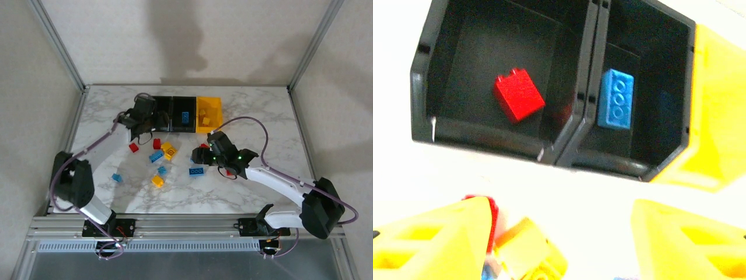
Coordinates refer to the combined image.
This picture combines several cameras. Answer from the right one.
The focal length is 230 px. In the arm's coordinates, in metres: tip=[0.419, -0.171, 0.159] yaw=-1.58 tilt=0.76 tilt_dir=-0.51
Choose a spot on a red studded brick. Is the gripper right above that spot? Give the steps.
Red studded brick: at (519, 95)
Spot straight below the gripper: (501, 185)
Offset right in the picture ≈ 0.006 m
Offset up in the picture ≈ 0.084 m
Picture right, in the arm's axes = (cos(yaw), sin(yaw)) = (cos(-1.58), sin(-1.58)) = (-0.009, -1.000)
Picture up, in the arm's axes = (-sin(yaw), cos(yaw)) = (1.000, -0.009)
Move = offset right * picture right + offset up * picture up = 0.006 * (-0.009, -1.000) + 0.084 * (1.000, -0.009) = (0.084, -0.007) m
Goal = tip + move = (0.419, -0.171) + (0.084, -0.007) = (0.503, -0.178) m
Length of the move = sqrt(0.084^2 + (-0.007)^2) = 0.084 m
Lined up (within 0.02 m)? 0.084 >= 0.02, so no
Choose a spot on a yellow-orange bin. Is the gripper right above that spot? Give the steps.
Yellow-orange bin: at (717, 116)
Spot straight below the gripper: (501, 185)
Offset right in the picture ≈ 0.279 m
Offset up in the picture ≈ 0.091 m
Picture right, in the arm's axes = (cos(yaw), sin(yaw)) = (cos(-1.58), sin(-1.58)) = (-0.009, -1.000)
Picture up, in the arm's axes = (-sin(yaw), cos(yaw)) = (1.000, -0.009)
Move = offset right * picture right + offset up * picture up = 0.279 * (-0.009, -1.000) + 0.091 * (1.000, -0.009) = (0.088, -0.280) m
Goal = tip + move = (0.419, -0.171) + (0.088, -0.280) = (0.507, -0.451) m
Length of the move = sqrt(0.088^2 + (-0.280)^2) = 0.294 m
Lined up (within 0.02 m)? 0.294 >= 0.02, so no
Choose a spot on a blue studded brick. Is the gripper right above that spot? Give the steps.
Blue studded brick: at (616, 98)
Spot straight below the gripper: (501, 185)
Offset right in the picture ≈ 0.124 m
Offset up in the picture ≈ 0.100 m
Picture right, in the arm's axes = (cos(yaw), sin(yaw)) = (cos(-1.58), sin(-1.58)) = (-0.009, -1.000)
Picture up, in the arm's axes = (-sin(yaw), cos(yaw)) = (1.000, -0.009)
Move = offset right * picture right + offset up * picture up = 0.124 * (-0.009, -1.000) + 0.100 * (1.000, -0.009) = (0.099, -0.125) m
Goal = tip + move = (0.419, -0.171) + (0.099, -0.125) = (0.518, -0.296) m
Length of the move = sqrt(0.099^2 + (-0.125)^2) = 0.159 m
Lined up (within 0.02 m)? 0.159 >= 0.02, so no
